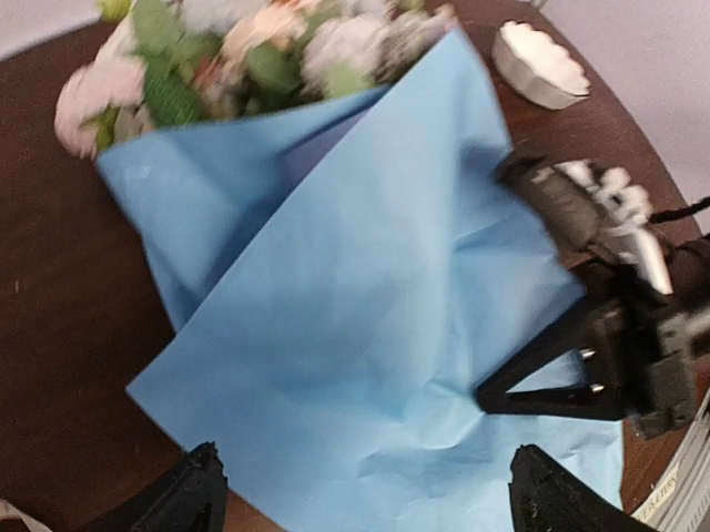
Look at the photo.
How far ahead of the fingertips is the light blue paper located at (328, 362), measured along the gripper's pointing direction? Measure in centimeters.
7.3cm
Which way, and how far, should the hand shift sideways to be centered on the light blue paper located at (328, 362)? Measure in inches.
left: 0.7in
